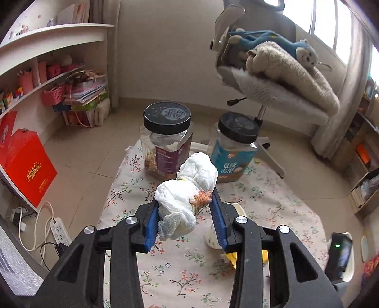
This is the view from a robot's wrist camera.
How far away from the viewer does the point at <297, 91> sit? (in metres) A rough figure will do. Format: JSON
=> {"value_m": 0.35}
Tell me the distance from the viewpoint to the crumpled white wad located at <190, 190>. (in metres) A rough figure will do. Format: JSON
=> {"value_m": 0.10}
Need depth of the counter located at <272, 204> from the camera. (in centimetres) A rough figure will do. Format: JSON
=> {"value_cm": 33}
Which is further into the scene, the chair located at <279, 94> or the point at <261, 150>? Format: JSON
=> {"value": "point at <261, 150>"}
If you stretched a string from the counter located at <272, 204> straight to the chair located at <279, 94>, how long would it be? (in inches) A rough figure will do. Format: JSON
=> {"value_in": 12}
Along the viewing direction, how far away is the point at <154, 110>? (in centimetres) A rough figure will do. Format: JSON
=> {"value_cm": 27}
